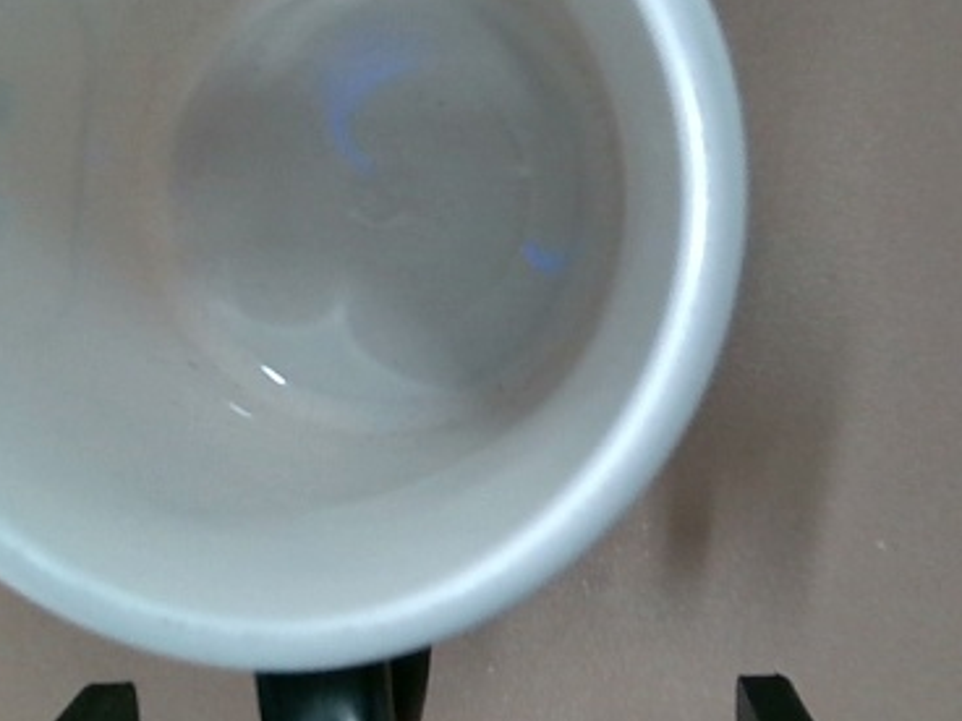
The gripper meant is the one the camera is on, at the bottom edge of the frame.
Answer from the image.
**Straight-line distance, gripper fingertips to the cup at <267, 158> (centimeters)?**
9.6 centimetres

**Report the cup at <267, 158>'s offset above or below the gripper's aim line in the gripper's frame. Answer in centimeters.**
up 8.7 centimetres

